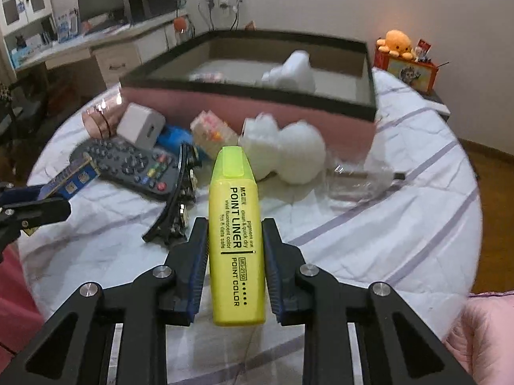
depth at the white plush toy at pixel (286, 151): 17.2 centimetres
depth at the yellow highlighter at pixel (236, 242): 10.0 centimetres
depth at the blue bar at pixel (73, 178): 15.2 centimetres
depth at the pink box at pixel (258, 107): 20.7 centimetres
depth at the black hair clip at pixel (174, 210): 16.7 centimetres
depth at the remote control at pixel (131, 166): 20.8 centimetres
